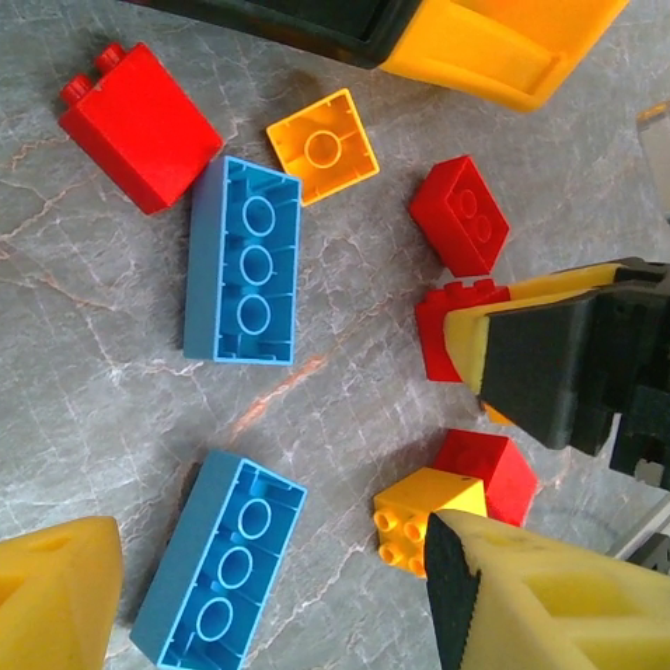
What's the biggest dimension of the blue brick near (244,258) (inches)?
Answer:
At its longest, the blue brick near (244,258) measures roughly 2.5 inches.
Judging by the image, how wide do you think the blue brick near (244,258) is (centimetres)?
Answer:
The true width of the blue brick near (244,258) is 3.7 centimetres.
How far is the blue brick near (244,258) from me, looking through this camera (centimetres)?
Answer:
The blue brick near (244,258) has a depth from the camera of 18.4 centimetres.
